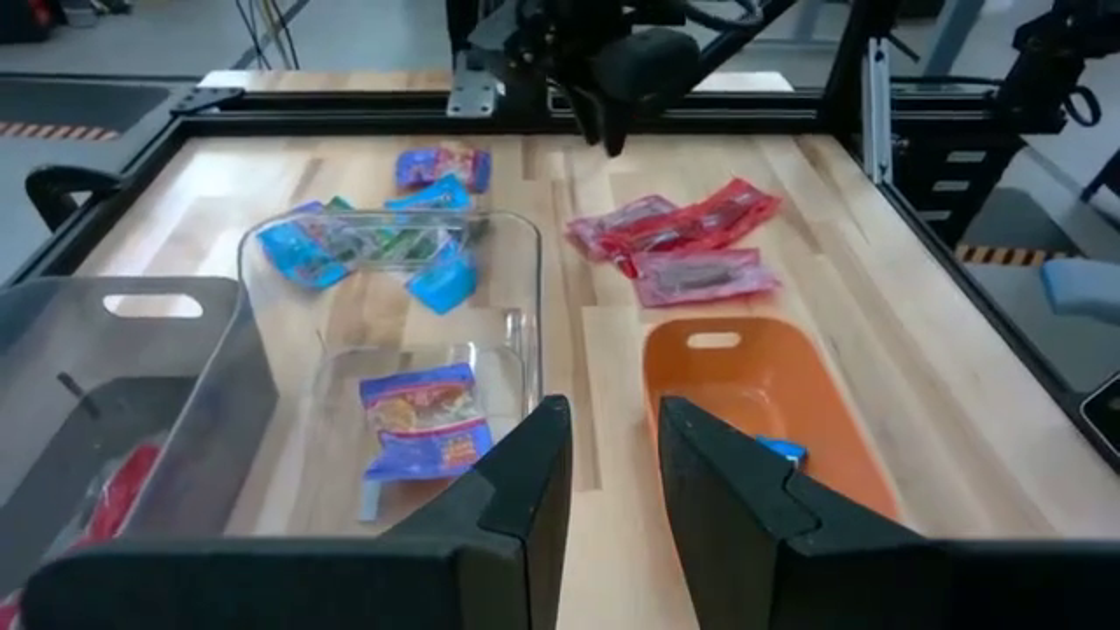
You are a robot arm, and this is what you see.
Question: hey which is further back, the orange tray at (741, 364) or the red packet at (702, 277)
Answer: The red packet is deeper.

